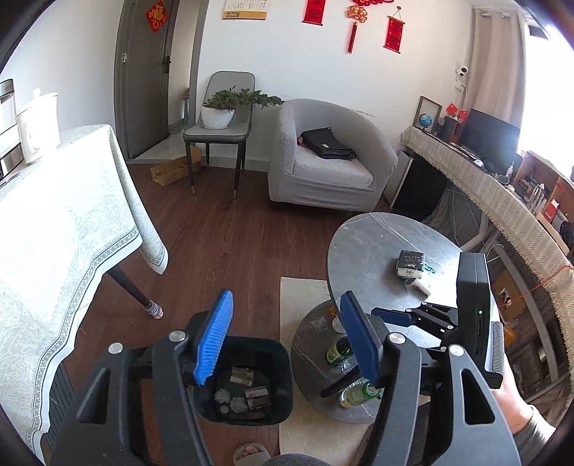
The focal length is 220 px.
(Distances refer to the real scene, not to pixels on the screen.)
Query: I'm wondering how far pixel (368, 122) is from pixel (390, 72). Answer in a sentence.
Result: distance from pixel (390, 72) to pixel (368, 122) is roughly 0.55 m
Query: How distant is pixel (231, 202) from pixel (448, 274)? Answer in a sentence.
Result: The direct distance between pixel (448, 274) and pixel (231, 202) works out to 1.27 m.
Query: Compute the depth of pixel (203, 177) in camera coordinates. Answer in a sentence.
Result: The camera is separated from pixel (203, 177) by 1.60 m.
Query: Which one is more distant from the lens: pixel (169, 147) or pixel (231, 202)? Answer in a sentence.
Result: For pixel (169, 147) versus pixel (231, 202), the deeper object is pixel (169, 147).
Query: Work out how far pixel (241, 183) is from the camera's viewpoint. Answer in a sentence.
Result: The camera's distance to pixel (241, 183) comes out to 1.60 m.
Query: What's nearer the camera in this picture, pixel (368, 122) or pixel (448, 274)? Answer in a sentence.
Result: Looking at pixel (368, 122) and pixel (448, 274), the camera sits closer to pixel (448, 274).
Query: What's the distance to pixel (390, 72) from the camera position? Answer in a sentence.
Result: From the lens, pixel (390, 72) is about 1.19 m away.
